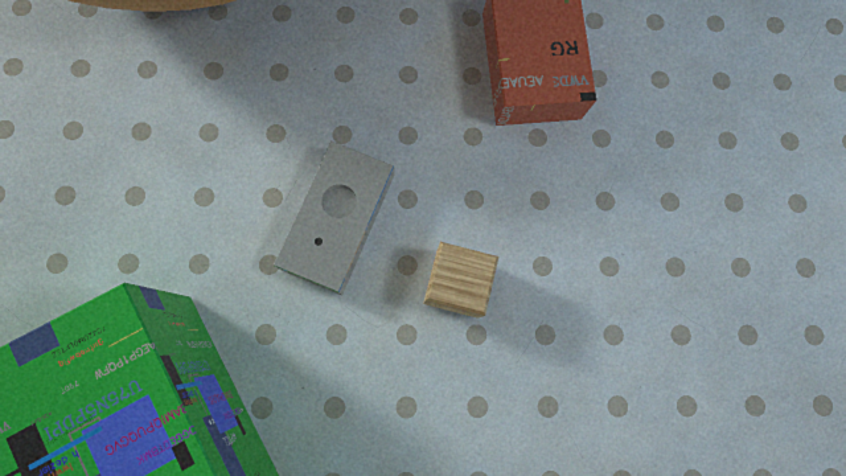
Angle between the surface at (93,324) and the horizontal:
0 deg
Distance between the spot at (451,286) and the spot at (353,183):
2.8in
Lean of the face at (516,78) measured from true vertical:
90 deg
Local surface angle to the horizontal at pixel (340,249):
0 deg
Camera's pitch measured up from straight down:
11 deg
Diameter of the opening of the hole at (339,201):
0.7in
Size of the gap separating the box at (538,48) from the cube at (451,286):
2.9in
